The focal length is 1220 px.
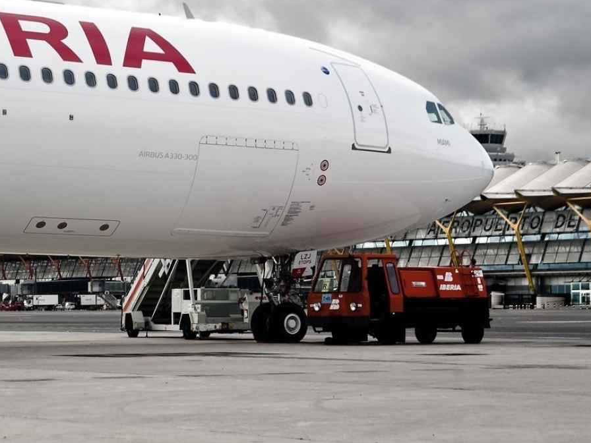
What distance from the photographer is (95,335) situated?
1247 inches

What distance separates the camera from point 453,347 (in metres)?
22.4

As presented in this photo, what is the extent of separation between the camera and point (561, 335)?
31396 millimetres

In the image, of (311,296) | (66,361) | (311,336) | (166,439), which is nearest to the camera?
(166,439)

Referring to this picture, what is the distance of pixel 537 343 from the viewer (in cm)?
2462

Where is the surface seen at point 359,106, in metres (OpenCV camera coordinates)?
(1.21, -2.16, 22.85)

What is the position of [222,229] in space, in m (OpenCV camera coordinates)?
(-1.32, 0.15, 22.00)

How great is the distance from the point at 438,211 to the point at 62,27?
8.84 metres

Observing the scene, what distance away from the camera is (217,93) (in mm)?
20651

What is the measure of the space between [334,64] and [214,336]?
28.0 feet

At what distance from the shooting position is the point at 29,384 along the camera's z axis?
1209cm

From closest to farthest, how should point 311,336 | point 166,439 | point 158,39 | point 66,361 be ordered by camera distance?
point 166,439 → point 66,361 → point 158,39 → point 311,336

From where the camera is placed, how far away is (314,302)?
24343 mm

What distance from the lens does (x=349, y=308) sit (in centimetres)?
2374

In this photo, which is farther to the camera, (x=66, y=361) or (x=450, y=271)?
(x=450, y=271)

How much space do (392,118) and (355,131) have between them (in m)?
1.12

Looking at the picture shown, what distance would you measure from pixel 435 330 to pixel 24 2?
10.6 meters

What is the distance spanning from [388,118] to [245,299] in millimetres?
5419

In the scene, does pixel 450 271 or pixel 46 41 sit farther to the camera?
pixel 450 271

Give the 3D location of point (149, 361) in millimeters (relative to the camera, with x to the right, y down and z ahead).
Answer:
(-2018, 1935, 16842)

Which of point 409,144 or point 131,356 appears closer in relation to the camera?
point 131,356

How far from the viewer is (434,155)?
23.9 m

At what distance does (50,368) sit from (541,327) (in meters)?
27.9
